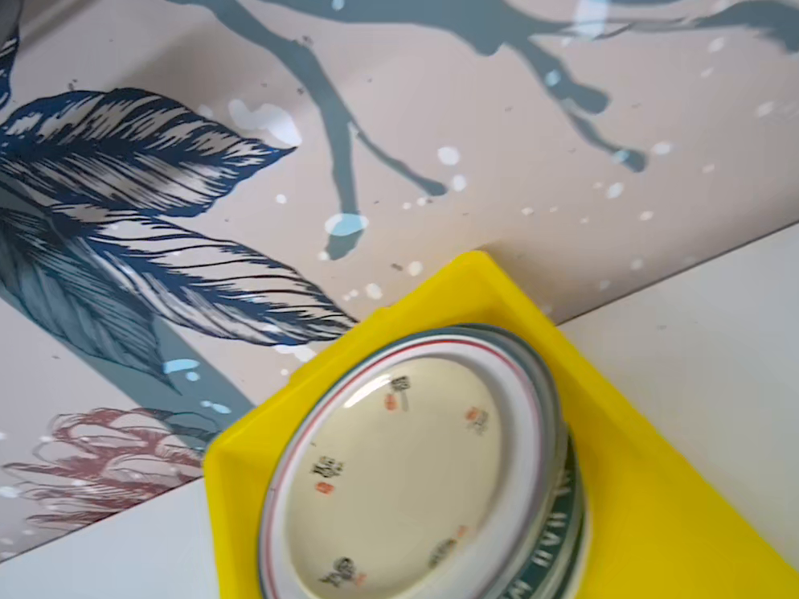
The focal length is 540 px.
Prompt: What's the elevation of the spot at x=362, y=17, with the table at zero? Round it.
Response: Approx. 25 cm

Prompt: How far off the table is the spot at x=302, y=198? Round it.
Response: Approx. 17 cm

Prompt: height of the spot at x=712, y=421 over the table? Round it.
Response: Approx. 0 cm

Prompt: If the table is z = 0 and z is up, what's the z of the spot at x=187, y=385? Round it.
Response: Approx. 8 cm

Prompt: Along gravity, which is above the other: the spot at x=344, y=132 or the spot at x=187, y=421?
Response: The spot at x=344, y=132

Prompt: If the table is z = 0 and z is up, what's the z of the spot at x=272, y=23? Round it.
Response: Approx. 27 cm

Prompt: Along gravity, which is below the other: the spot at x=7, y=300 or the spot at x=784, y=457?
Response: The spot at x=784, y=457

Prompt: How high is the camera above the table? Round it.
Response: Approx. 33 cm

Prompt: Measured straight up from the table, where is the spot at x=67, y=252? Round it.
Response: Approx. 22 cm

